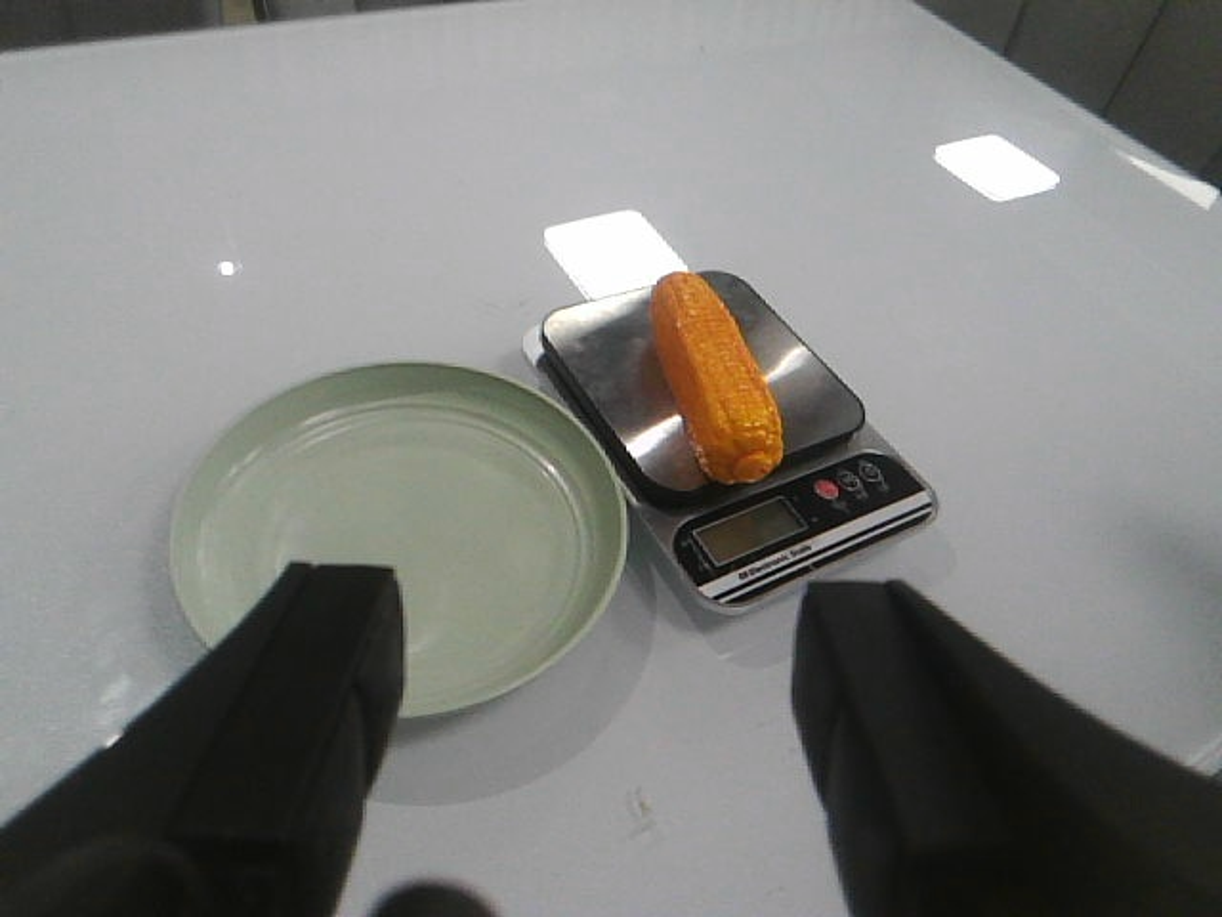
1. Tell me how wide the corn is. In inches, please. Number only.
1.7
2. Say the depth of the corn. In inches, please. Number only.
16.7
